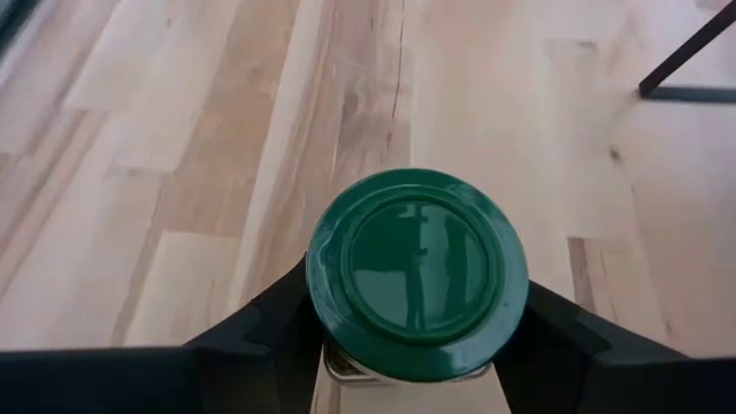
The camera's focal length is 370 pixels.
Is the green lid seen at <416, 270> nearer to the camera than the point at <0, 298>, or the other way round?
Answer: green lid seen at <416, 270>
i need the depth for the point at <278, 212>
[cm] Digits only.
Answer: 20.8
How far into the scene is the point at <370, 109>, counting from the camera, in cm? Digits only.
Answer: 23.9
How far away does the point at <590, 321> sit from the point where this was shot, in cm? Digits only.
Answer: 6.9
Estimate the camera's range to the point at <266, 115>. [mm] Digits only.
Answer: 235
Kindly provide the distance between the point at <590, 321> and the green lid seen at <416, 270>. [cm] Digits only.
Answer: 3.3
